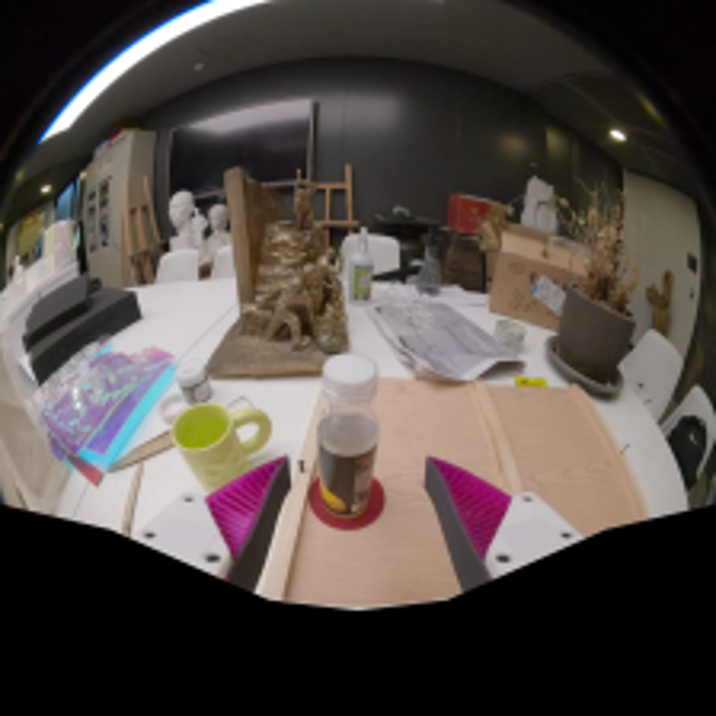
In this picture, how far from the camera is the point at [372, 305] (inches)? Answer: 31.5
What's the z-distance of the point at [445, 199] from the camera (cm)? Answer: 206.7
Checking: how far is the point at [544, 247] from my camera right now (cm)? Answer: 69.5
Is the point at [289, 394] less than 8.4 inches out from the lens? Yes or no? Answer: no
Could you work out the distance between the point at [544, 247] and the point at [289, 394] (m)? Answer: 0.856
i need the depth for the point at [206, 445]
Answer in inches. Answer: 12.3
